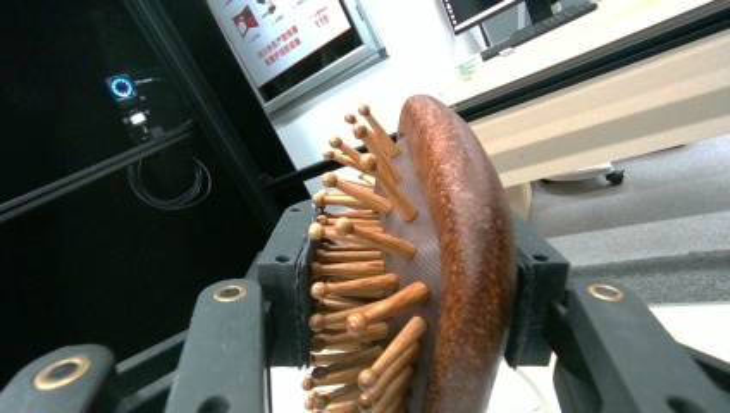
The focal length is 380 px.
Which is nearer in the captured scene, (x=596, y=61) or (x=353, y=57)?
(x=596, y=61)

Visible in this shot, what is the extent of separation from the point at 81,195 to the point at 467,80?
1.234 metres

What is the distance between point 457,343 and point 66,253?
4.382 feet

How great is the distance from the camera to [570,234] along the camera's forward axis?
1.442 metres

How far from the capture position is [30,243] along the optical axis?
1006 mm

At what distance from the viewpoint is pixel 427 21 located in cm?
129.8

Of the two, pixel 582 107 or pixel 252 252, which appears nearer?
pixel 582 107

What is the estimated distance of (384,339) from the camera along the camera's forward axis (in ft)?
0.285

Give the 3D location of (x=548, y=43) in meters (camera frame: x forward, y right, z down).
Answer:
(1.074, 0.533, -0.470)

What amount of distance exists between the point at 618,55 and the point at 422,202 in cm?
88.3

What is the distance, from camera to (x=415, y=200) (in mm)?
92

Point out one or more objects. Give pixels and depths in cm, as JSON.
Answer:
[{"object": "hairbrush", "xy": [451, 258], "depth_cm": 6.9}]

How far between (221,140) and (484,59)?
0.954m

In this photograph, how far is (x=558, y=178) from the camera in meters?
1.734

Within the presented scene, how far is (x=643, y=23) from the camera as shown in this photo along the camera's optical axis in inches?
34.36

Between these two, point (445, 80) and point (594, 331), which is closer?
point (594, 331)

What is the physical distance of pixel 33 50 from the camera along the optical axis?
1066mm

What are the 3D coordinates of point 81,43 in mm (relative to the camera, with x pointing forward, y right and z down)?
(1143, -869, -501)
